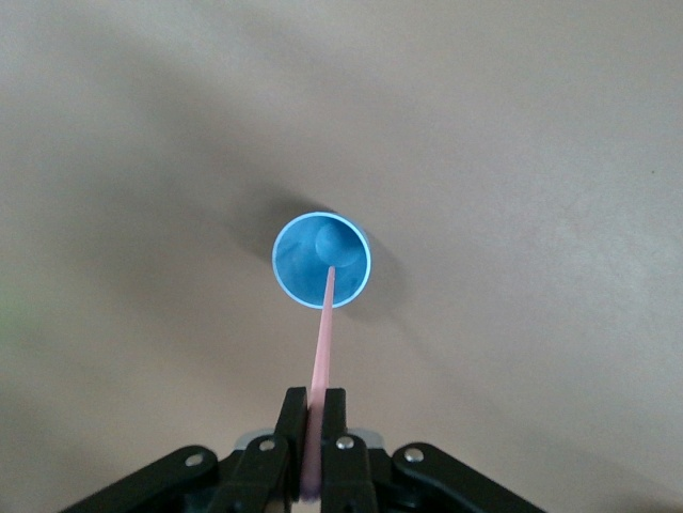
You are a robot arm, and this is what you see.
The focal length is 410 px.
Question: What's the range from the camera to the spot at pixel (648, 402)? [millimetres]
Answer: 410

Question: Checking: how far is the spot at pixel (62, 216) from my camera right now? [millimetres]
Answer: 445

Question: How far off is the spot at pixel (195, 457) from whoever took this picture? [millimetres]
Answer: 108

